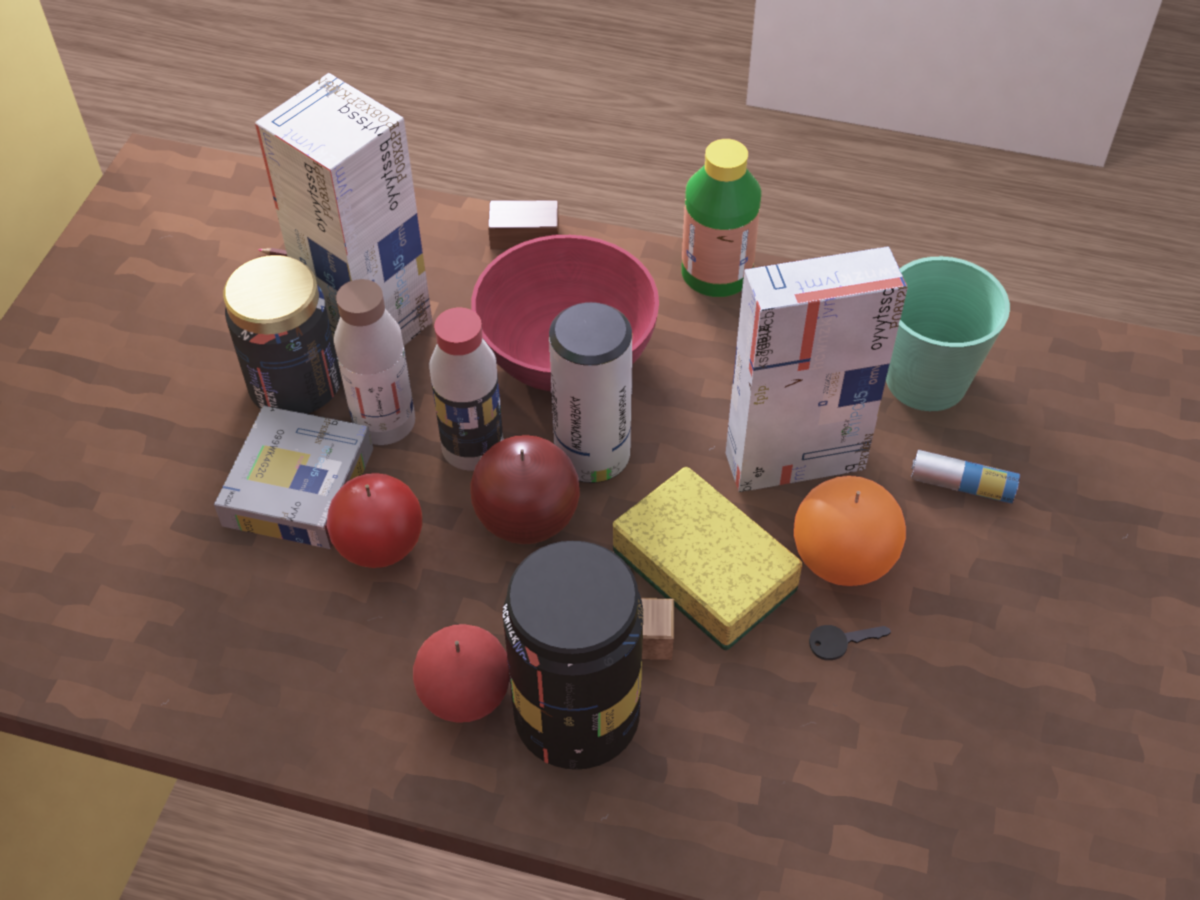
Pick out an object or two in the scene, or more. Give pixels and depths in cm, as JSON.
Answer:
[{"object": "block", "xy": [521, 222], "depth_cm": 114.4}, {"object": "key", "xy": [840, 640], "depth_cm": 94.2}]

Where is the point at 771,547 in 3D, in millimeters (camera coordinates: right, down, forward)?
(111, 63, 950)

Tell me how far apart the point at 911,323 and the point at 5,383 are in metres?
0.667

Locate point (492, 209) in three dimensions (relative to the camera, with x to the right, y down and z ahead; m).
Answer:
(-0.084, -0.189, 1.153)

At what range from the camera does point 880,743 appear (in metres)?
0.902

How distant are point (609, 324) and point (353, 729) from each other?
300 mm

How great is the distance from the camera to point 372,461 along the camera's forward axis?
40.77 inches

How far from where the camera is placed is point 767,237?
2.324m

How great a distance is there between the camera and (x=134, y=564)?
0.984 meters

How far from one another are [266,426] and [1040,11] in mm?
1636

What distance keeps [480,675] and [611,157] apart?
1.684m

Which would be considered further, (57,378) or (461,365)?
(57,378)

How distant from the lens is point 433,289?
3.727 ft

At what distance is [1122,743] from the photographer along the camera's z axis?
902mm

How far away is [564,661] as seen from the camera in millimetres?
787

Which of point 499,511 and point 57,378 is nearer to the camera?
point 499,511

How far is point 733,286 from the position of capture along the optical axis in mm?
1123

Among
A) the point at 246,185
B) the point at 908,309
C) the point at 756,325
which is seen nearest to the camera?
the point at 756,325
